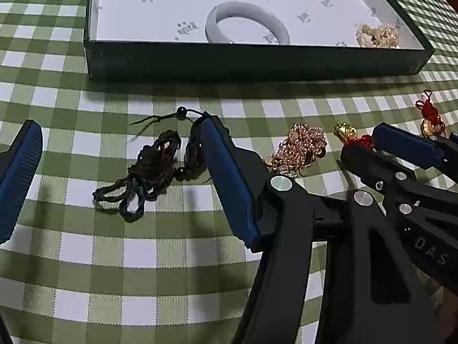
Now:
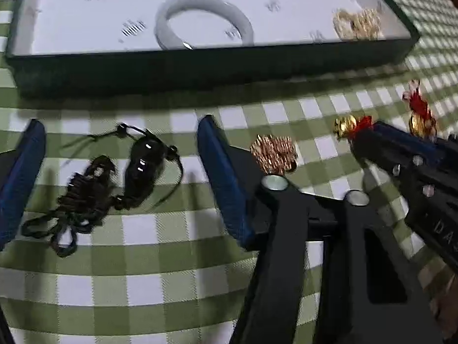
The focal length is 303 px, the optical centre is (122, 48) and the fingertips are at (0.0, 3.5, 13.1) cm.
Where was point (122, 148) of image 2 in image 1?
[181, 129]
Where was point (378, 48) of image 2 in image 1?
[396, 57]
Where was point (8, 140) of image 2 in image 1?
[77, 119]
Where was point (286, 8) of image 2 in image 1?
[315, 20]
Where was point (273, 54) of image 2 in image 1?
[305, 55]
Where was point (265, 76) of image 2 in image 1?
[298, 75]
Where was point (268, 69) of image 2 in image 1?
[301, 69]
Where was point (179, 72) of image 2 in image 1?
[227, 66]
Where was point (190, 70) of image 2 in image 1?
[237, 65]
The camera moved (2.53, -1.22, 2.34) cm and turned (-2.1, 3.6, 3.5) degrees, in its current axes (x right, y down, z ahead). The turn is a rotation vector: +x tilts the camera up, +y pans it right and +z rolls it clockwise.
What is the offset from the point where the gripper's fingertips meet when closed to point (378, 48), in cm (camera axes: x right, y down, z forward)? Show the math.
Same point in image 1: (396, 57)
Lens distortion: too large to triangulate
Depth by eye ≈ 16.5 cm
Right of the camera ≈ 19.0 cm
Down from the camera ≈ 0.0 cm
From the fingertips = (right, down, depth) − fingertips = (19.0, 0.0, 16.5) − (0.0, 3.5, 13.1) = (19.0, -3.5, 3.4) cm
Is that point where the fingertips would close? no
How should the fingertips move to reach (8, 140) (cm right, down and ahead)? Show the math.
Same point in image 1: (77, 119)
Lens distortion: too large to triangulate
Depth by eye ≈ 14.3 cm
Right of the camera ≈ -5.9 cm
Down from the camera ≈ 4.7 cm
From the fingertips = (right, down, depth) − fingertips = (-5.9, 4.7, 14.3) − (0.0, 3.5, 13.1) = (-5.9, 1.2, 1.2) cm
Is that point where the fingertips would close? no
